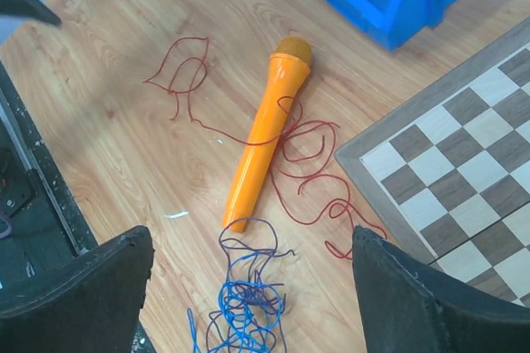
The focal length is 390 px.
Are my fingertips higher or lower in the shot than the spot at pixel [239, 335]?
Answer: Higher
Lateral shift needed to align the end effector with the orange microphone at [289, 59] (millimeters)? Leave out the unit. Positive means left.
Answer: -35
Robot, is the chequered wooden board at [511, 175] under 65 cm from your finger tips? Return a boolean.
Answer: True
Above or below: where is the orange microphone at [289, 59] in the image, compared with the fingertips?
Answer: Above
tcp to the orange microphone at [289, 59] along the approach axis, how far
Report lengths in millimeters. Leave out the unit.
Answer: 309
